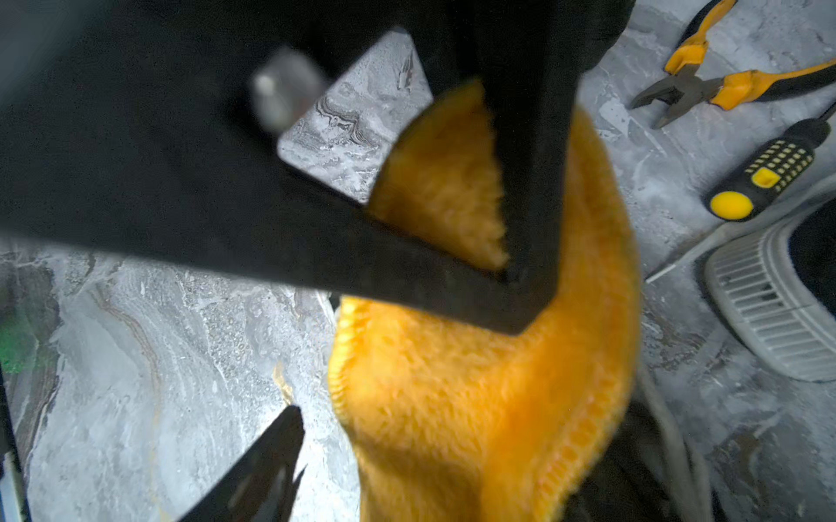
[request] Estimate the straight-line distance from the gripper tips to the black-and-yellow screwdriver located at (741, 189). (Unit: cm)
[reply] 23.7 cm
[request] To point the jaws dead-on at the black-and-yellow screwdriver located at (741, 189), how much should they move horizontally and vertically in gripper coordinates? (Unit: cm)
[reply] right: 20.3 cm and up: 4.2 cm
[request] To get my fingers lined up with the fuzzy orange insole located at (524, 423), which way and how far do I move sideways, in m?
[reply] right: 0.027 m
